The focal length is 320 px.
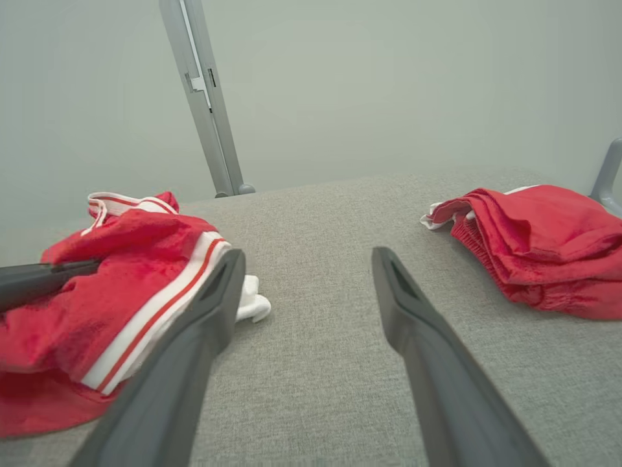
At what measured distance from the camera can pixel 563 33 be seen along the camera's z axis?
670mm

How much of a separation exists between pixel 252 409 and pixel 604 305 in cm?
23.5

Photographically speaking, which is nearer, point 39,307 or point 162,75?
point 39,307

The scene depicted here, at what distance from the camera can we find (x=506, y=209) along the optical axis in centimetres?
22.9

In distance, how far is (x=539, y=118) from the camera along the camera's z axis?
76.7 cm

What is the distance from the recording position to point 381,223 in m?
0.336

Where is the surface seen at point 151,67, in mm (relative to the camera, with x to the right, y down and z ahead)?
(-318, -332, 616)

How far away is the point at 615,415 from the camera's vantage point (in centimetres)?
16.9

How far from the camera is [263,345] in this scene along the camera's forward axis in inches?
8.64

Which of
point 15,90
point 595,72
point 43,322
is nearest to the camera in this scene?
point 43,322

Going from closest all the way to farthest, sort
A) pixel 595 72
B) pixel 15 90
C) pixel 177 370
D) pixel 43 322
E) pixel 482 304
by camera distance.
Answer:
pixel 177 370
pixel 43 322
pixel 482 304
pixel 15 90
pixel 595 72

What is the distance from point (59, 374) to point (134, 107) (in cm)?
63.0

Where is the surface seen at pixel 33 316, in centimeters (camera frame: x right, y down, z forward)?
(-15.5, 4.6, 16.7)

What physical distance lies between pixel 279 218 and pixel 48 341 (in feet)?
0.803

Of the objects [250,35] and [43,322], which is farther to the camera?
[250,35]

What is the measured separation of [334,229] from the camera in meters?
0.335

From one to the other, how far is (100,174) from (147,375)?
81.4cm

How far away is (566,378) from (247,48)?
0.689 meters

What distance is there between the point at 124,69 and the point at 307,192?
1.610 feet

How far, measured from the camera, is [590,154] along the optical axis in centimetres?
83.1

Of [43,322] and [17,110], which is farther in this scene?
[17,110]

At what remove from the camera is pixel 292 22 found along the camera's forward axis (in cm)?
61.2

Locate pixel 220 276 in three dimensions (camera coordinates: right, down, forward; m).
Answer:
(-0.027, 0.013, 0.093)
